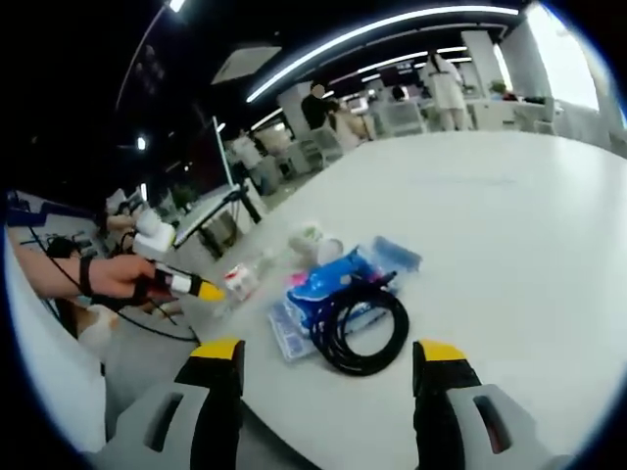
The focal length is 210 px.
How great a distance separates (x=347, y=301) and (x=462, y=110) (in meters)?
2.792

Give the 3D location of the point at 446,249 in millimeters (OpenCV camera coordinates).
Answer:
(181, 7, 267)

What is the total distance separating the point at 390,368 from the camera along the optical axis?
175mm

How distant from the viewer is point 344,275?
0.295m

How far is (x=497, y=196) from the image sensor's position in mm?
296

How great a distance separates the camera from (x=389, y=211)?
16.11 inches

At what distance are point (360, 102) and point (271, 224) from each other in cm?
330.2

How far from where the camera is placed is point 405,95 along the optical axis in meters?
2.032

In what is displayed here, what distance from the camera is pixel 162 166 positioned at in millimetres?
3184

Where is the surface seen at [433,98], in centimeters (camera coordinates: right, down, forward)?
(135.6, -178.9, 180.4)

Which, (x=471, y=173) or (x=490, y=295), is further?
(x=471, y=173)

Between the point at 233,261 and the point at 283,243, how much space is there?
16.0 cm

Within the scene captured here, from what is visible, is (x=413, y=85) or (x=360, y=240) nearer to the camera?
(x=360, y=240)

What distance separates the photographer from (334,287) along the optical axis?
0.930ft

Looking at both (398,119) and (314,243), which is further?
(398,119)

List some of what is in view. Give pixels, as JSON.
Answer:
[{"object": "cable coil", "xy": [364, 327]}]

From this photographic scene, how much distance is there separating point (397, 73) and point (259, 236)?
317.7 centimetres

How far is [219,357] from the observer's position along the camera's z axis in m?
0.081
